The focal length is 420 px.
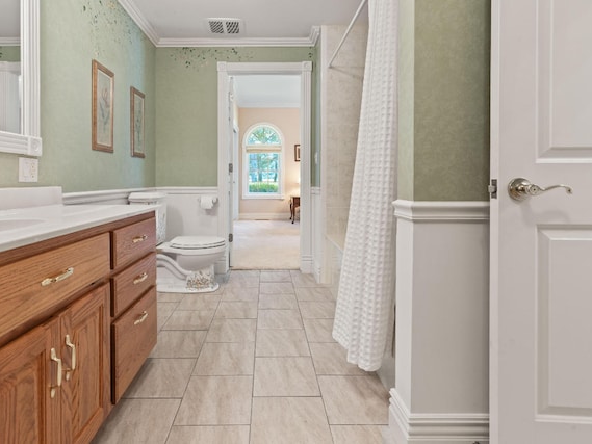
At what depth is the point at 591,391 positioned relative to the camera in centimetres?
125

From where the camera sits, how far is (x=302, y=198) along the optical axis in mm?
4278

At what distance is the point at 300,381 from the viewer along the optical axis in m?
1.93

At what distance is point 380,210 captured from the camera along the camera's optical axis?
1.65 meters

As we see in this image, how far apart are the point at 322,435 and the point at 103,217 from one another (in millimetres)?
1084

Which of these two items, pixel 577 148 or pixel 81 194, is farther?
pixel 81 194

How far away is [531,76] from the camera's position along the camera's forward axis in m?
1.20

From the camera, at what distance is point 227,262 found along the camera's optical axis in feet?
13.7

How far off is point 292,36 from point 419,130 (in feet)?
10.3

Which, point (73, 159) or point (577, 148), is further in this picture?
point (73, 159)

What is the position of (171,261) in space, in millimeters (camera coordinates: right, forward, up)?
(-1064, 3514, -337)

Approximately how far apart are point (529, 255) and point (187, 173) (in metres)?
3.47

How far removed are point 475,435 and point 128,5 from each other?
358 cm

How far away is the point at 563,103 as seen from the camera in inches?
47.6

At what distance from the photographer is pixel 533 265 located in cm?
123

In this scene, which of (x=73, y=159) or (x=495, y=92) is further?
(x=73, y=159)

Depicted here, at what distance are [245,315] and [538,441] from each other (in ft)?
6.40

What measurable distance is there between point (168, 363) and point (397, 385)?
1183 millimetres

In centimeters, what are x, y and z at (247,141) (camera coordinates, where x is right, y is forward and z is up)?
(-114, 963, 186)

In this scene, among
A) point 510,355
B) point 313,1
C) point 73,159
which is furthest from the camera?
point 313,1

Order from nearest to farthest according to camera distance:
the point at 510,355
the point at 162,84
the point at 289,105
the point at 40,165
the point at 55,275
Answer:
the point at 55,275, the point at 510,355, the point at 40,165, the point at 162,84, the point at 289,105

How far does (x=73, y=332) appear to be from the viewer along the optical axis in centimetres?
116

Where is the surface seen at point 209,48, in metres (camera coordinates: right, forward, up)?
(-0.85, 4.07, 1.71)
